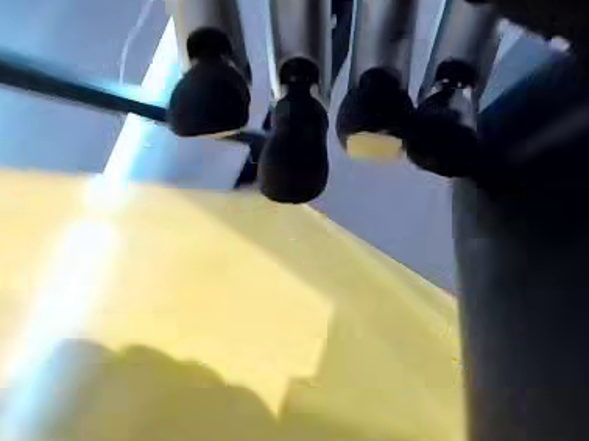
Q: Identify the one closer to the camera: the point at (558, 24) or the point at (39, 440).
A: the point at (558, 24)
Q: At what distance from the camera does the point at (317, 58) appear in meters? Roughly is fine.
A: 0.12 m
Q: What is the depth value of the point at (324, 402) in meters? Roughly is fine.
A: 0.18 m
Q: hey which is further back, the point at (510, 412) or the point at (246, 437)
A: the point at (246, 437)
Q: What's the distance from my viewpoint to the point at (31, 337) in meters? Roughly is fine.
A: 0.15 m
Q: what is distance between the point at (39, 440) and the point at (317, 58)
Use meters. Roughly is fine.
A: 0.11 m
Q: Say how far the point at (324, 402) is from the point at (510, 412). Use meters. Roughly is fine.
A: 0.11 m
